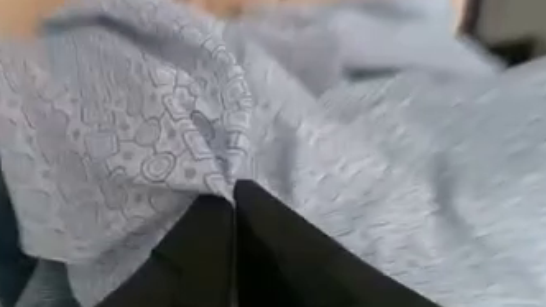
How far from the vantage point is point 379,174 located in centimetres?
18.3

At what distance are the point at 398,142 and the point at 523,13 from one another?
1.739 meters

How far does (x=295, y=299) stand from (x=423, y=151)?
0.138 m

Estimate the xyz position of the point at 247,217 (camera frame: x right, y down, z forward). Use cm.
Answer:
(-0.4, 1.0, 8.8)

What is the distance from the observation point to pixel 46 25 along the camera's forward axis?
8.49 inches

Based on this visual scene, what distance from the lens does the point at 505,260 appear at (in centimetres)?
19.2

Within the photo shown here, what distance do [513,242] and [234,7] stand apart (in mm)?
168

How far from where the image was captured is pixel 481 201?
0.630 feet

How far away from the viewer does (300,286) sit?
67 millimetres

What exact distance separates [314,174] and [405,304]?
0.108 meters

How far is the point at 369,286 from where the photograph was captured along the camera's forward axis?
0.068 metres

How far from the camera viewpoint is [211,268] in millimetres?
69

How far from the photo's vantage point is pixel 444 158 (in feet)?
0.635

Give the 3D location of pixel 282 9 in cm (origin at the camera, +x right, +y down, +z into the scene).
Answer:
(0.4, -7.8, 28.9)

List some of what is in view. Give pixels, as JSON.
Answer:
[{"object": "light blue garment", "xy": [198, 171]}]
